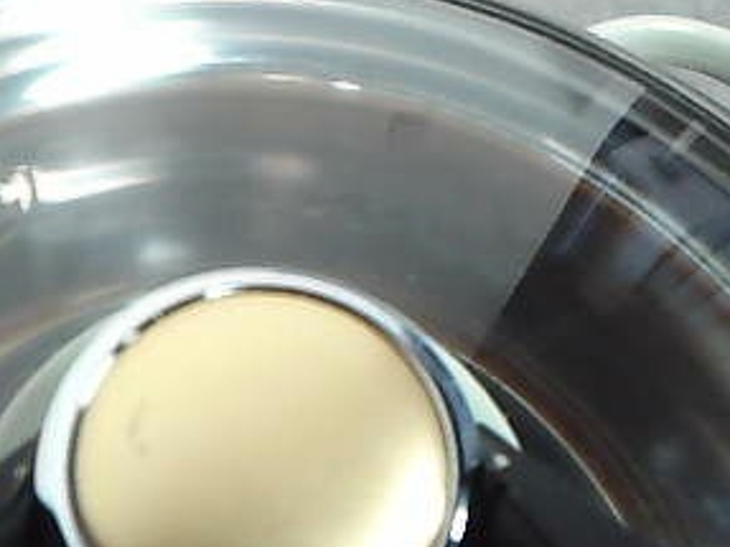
| pixel x=642, y=319 ↔ pixel x=362, y=87 distance (mm) | 67 |
| depth at pixel x=36, y=540 (mm) | 110 |
| lid (x, y) | x=194, y=159 |
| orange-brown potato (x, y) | no orange-brown potato in view |
